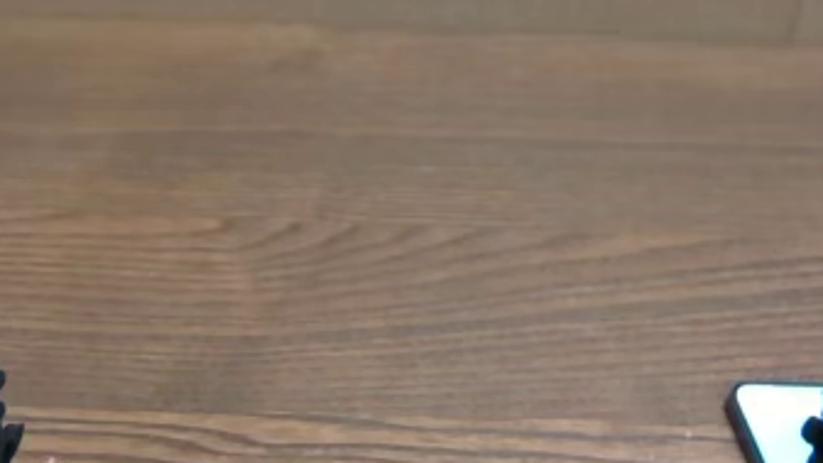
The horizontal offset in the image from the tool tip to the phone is 15cm to the right.
